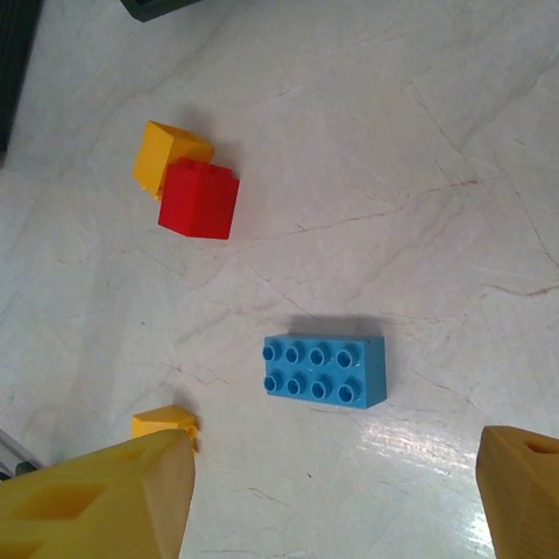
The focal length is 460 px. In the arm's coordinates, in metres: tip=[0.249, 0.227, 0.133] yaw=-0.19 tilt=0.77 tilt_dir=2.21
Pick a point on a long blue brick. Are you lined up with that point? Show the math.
Long blue brick: pixel (326, 370)
Going straight down, the gripper lands at: (504, 370)
Error right in the image ≈ -0.078 m
Error up in the image ≈ -0.005 m
Image right, in the arm's axes = (cos(yaw), sin(yaw)) = (cos(-0.19), sin(-0.19)) = (0.982, -0.189)
Image up, in the arm's axes = (-sin(yaw), cos(yaw)) = (0.189, 0.982)
Move = error right × image right + error up × image up = -0.078 × (0.982, -0.189) + (-0.005) × (0.189, 0.982) = (-0.078, 0.010) m
Goal = tip + move = (0.249, 0.227) + (-0.078, 0.010) = (0.171, 0.237) m
Length of the move = √((-0.078)² + 0.010²) = 0.079 m
Lined up (within 0.02 m)? 0.079 ≥ 0.02, so no
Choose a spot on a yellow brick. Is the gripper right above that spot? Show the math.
Yellow brick: pixel (170, 155)
Going straight down, the gripper lands at: (504, 370)
Error right in the image ≈ -0.184 m
Error up in the image ≈ 0.118 m
Image right, in the arm's axes = (cos(yaw), sin(yaw)) = (cos(-0.19), sin(-0.19)) = (0.982, -0.189)
Image up, in the arm's axes = (-sin(yaw), cos(yaw)) = (0.189, 0.982)
Move = error right × image right + error up × image up = -0.184 × (0.982, -0.189) + 0.118 × (0.189, 0.982) = (-0.158, 0.151) m
Goal = tip + move = (0.249, 0.227) + (-0.158, 0.151) = (0.091, 0.378) m
Length of the move = √((-0.158)² + 0.151²) = 0.219 m
Lined up (within 0.02 m)? 0.219 ≥ 0.02, so no
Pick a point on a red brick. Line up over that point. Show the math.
Red brick: pixel (198, 198)
Going straight down, the gripper lands at: (504, 370)
Error right in the image ≈ -0.160 m
Error up in the image ≈ 0.089 m
Image right, in the arm's axes = (cos(yaw), sin(yaw)) = (cos(-0.19), sin(-0.19)) = (0.982, -0.189)
Image up, in the arm's axes = (-sin(yaw), cos(yaw)) = (0.189, 0.982)
Move = error right × image right + error up × image up = -0.160 × (0.982, -0.189) + 0.089 × (0.189, 0.982) = (-0.140, 0.118) m
Goal = tip + move = (0.249, 0.227) + (-0.140, 0.118) = (0.109, 0.345) m
Length of the move = √((-0.140)² + 0.118²) = 0.183 m
Lined up already (within 0.02 m)? 0.183 ≥ 0.02, so no
